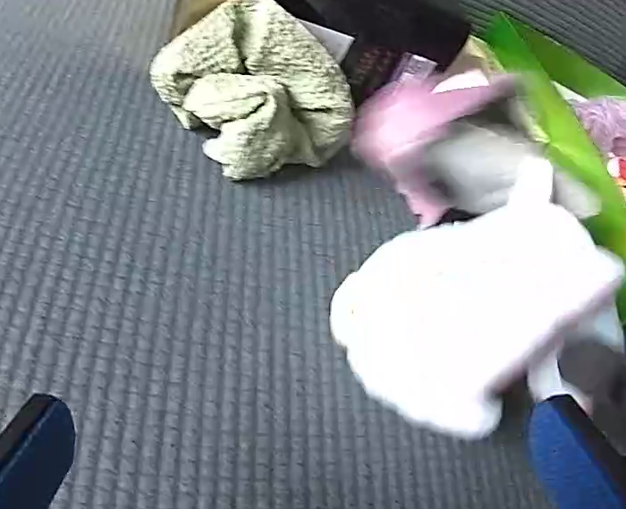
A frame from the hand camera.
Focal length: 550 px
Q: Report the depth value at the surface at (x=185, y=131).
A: Somewhere near 27 centimeters.
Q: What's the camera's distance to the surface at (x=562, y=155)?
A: Somewhere near 32 centimeters.
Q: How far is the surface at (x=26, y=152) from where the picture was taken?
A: Roughly 22 centimeters.
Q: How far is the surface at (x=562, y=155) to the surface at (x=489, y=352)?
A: Around 18 centimeters, point to point.
